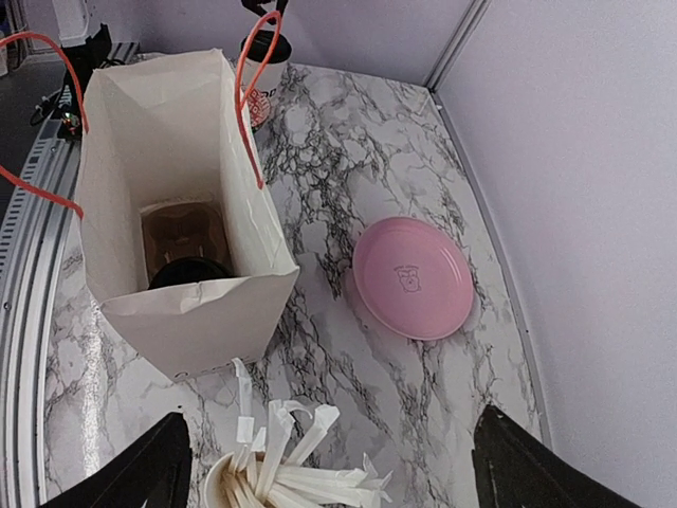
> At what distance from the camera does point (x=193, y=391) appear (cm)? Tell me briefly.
The range from the camera to point (x=193, y=391) is 38.5 centimetres.
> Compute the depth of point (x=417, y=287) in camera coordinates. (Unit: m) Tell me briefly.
From the viewpoint of this photo, point (x=417, y=287) is 0.533 metres away.
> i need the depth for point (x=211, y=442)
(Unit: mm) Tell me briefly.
From where the picture was taken, point (x=211, y=442) is about 362 millimetres away.
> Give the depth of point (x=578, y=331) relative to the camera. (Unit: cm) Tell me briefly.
The z-distance from the camera to point (x=578, y=331) is 47.5 centimetres.
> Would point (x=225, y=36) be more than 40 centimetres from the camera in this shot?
yes
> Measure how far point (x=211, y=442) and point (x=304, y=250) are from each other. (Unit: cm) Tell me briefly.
As the crow flies, point (x=211, y=442) to point (x=304, y=250) is 28.6 centimetres.
